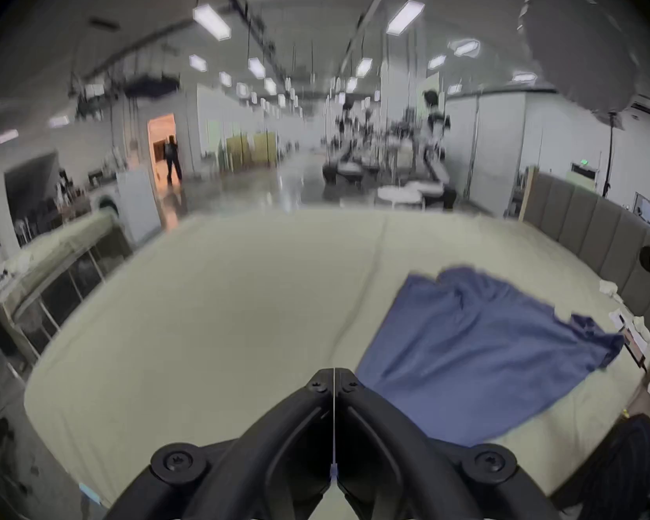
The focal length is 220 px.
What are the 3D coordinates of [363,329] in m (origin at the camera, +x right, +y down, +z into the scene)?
(0.067, 0.122, 0.377)

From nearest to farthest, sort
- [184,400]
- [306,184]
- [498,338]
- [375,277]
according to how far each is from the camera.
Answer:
1. [184,400]
2. [498,338]
3. [375,277]
4. [306,184]

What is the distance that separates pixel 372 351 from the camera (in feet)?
1.08

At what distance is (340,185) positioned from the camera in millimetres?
3745

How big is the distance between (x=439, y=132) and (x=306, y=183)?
2.70 meters

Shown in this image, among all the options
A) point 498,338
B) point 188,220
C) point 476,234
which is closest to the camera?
point 498,338

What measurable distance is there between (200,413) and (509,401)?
1.491 feet

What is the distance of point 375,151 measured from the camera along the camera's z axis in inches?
179.33

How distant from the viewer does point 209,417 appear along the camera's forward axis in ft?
0.74

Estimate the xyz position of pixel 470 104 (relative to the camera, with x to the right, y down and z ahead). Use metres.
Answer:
(2.254, -2.504, 2.469)

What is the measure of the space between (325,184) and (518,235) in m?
3.52

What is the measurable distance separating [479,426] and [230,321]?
452 mm

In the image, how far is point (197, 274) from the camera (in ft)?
1.81

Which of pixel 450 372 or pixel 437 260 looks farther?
pixel 437 260

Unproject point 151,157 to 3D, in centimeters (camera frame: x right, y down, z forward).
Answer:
(-561.2, -339.8, 534.4)

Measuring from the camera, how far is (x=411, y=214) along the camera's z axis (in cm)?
97.7

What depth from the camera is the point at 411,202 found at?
129.8 centimetres

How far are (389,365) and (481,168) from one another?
3.53 metres

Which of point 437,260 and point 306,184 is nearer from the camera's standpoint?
point 437,260

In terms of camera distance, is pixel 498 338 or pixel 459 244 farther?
pixel 459 244

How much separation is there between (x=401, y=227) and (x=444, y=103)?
165.53 inches

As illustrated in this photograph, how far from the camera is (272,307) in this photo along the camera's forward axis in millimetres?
433

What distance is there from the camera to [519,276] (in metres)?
0.51
